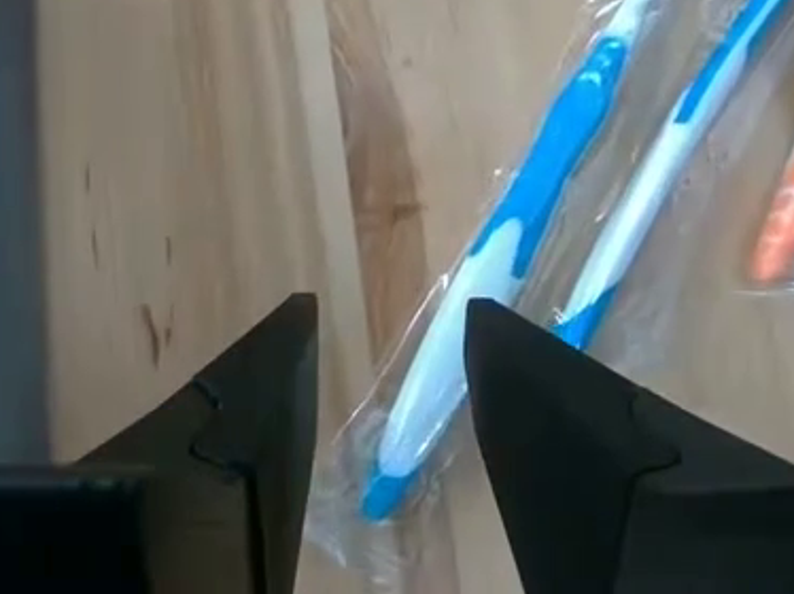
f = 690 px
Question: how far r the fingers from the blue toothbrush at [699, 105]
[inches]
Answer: around 3.8 in

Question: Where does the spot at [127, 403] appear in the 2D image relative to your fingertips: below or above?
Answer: below

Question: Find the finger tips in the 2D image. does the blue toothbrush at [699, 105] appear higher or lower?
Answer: higher

